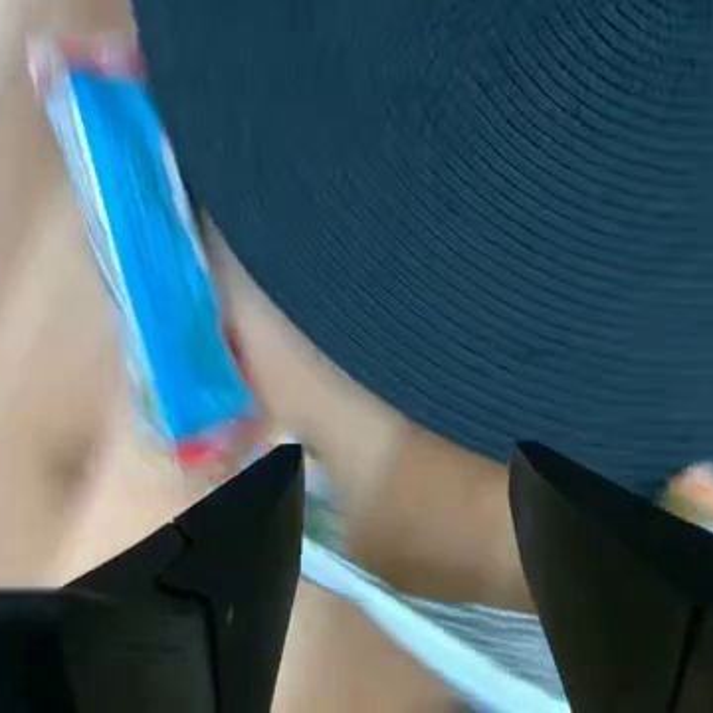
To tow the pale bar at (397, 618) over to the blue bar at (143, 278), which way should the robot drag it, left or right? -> left
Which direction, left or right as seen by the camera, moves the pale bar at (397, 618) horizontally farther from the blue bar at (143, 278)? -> right
